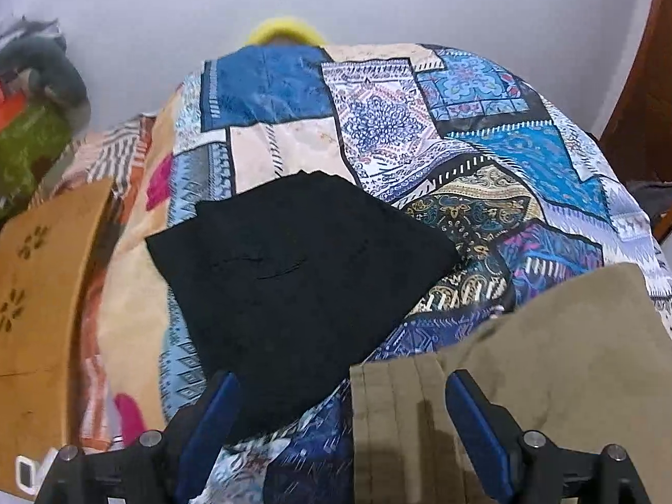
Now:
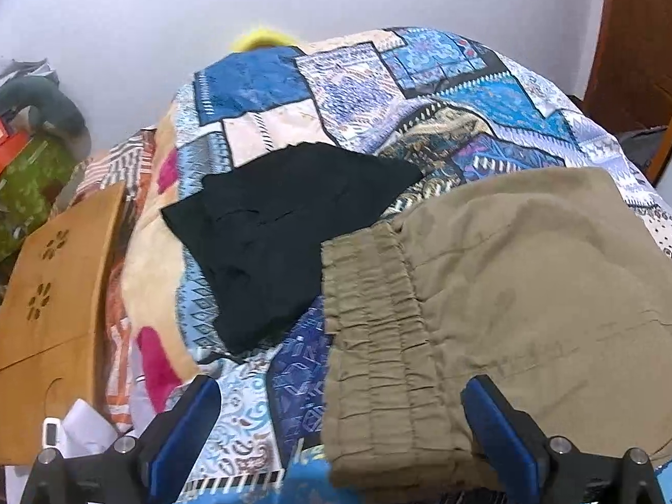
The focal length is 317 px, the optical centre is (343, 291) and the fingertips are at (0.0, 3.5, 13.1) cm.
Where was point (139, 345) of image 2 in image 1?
[116, 405]
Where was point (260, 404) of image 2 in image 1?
out of view
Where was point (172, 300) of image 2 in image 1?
[155, 367]
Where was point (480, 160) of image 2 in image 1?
[532, 262]
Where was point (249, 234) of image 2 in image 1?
[246, 291]
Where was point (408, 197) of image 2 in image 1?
[442, 291]
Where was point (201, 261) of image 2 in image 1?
[189, 317]
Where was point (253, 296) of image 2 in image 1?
[248, 381]
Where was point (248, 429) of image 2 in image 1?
out of view
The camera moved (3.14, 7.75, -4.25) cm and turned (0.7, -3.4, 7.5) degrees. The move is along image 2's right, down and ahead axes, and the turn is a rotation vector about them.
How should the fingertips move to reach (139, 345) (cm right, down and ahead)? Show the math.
Same point in image 1: (116, 405)
Lens distortion: too large to triangulate
Depth by eye ≈ 26.7 cm
Right of the camera ≈ -20.5 cm
Down from the camera ≈ 5.3 cm
Offset = (right, down, depth) − fingertips = (-20.5, 5.3, 26.7) − (0.0, 3.5, 13.1) = (-20.5, 1.8, 13.6) cm
Between the fingers? no
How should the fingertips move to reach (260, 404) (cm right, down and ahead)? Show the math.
Same point in image 1: out of view, so can't triangulate
Depth by eye ≈ 20.5 cm
Right of the camera ≈ -5.8 cm
Down from the camera ≈ 7.8 cm
Offset = (right, down, depth) − fingertips = (-5.8, 7.8, 20.5) − (0.0, 3.5, 13.1) = (-5.8, 4.3, 7.4) cm
Between the fingers? no
